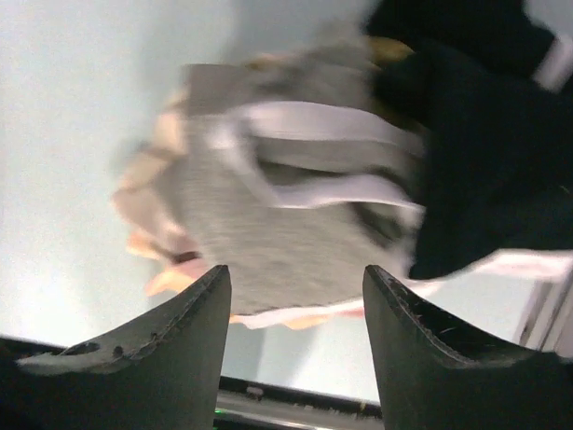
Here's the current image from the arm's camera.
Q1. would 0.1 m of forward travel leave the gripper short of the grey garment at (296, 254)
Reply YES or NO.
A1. NO

